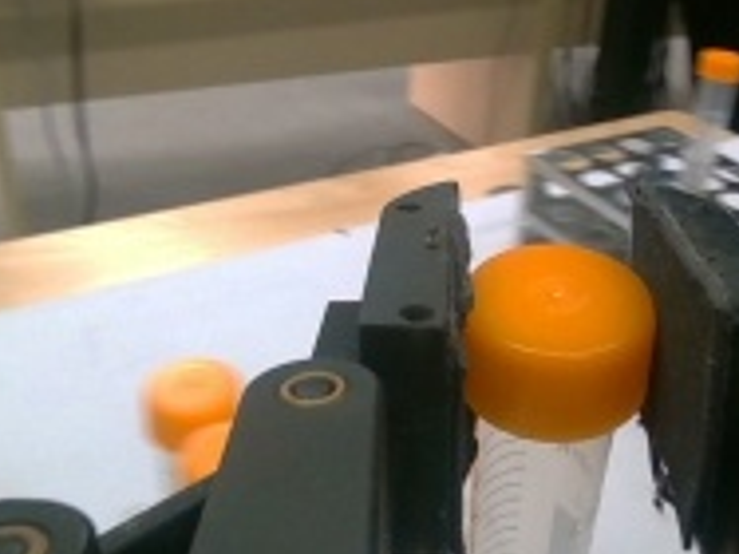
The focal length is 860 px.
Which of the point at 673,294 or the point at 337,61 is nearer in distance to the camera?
the point at 673,294

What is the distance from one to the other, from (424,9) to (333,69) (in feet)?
0.72

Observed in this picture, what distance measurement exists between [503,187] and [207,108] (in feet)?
6.50

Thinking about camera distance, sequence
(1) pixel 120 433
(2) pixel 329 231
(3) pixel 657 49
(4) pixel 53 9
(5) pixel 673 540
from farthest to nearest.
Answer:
1. (3) pixel 657 49
2. (4) pixel 53 9
3. (2) pixel 329 231
4. (1) pixel 120 433
5. (5) pixel 673 540

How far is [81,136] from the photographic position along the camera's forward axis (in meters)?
1.60

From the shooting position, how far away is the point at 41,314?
0.42 m

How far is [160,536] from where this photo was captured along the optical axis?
73 mm

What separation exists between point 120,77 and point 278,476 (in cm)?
158.9

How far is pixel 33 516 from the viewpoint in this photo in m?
0.06

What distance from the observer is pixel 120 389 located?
378 millimetres

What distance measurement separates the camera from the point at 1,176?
1609mm

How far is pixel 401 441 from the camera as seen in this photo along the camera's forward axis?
80 mm

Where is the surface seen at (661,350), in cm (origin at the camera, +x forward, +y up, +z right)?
(9.0, -0.8, 3.2)

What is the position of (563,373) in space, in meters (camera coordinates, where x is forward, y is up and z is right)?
(0.087, -0.010, 0.020)

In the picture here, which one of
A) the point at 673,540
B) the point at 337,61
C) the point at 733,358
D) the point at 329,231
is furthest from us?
the point at 337,61

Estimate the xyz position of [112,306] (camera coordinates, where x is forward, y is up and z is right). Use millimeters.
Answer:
(430, -14, -122)

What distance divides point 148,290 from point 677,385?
1.262 ft

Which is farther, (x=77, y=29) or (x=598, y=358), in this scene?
(x=77, y=29)

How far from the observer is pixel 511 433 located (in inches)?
3.57

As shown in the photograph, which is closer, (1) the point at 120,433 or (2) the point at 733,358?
(2) the point at 733,358

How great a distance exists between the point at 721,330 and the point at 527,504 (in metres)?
0.03

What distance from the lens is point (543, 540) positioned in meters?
0.10
